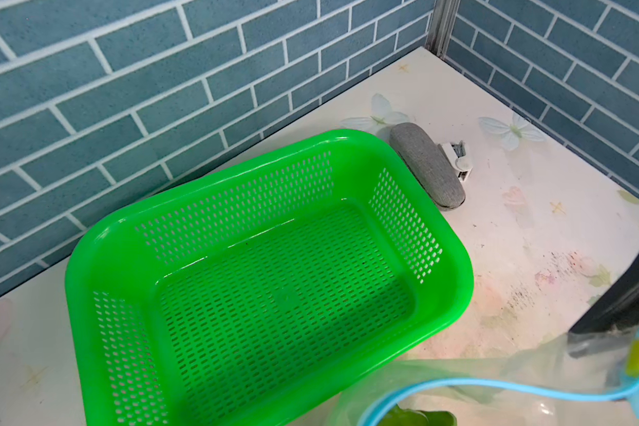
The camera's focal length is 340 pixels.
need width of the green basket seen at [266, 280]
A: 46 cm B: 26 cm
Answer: B
